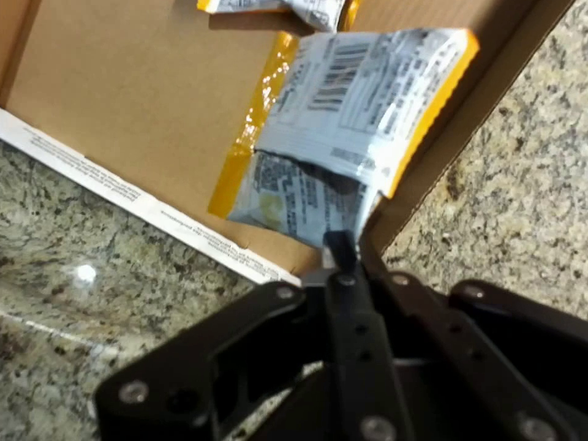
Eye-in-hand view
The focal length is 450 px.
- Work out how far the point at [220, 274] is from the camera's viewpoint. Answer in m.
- Looks like 0.398 m.
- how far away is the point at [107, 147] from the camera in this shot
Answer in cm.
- About 35.4 cm from the camera.
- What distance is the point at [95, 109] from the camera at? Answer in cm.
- Close to 34.6 cm.
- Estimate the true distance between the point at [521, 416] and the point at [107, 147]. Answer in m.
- Roughly 0.349 m in a straight line.
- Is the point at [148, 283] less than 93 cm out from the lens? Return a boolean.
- True
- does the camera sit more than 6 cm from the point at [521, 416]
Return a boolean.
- True
